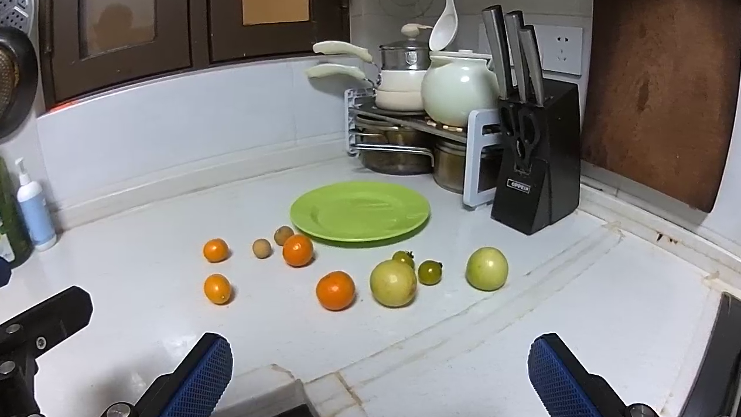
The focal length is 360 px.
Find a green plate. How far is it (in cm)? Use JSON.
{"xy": [347, 212], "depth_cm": 59.0}
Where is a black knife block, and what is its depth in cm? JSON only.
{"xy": [533, 198], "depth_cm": 50.2}
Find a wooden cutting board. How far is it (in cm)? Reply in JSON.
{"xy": [663, 87], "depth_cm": 39.3}
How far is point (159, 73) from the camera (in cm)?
62.7
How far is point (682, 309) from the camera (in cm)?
34.0
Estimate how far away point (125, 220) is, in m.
0.582
